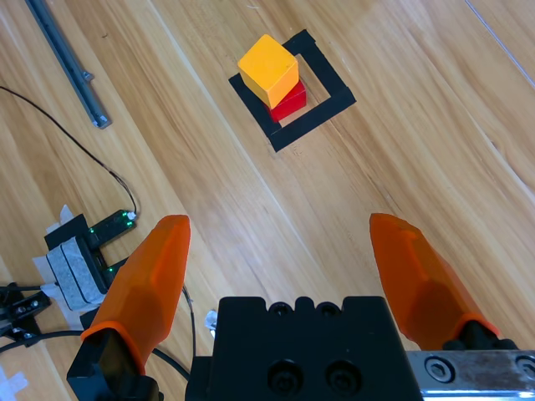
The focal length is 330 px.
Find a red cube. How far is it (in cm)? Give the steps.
Location: (294, 100)
Opposite edges: (270, 114), (305, 90)
Size in pixels = √((305 - 270)² + (114 - 90)²) = 42 px
Real size ≈ 4.2 cm
Distance = focal length × real size / size in pixels = 330 × 4.2 / 42 = 33.0 cm
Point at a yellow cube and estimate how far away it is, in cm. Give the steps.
Location: (268, 67)
Opposite edges: (249, 51), (290, 90)
Size in pixels = √((290 - 249)² + (90 - 51)²) = 57 px
Real size ≈ 5.2 cm
Distance = focal length × real size / size in pixels = 330 × 5.2 / 57 = 30.1 cm
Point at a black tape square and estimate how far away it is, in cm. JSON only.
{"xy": [302, 45], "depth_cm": 36.4}
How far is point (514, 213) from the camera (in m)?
0.324
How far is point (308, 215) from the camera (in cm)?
34.9
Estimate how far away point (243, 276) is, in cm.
35.3
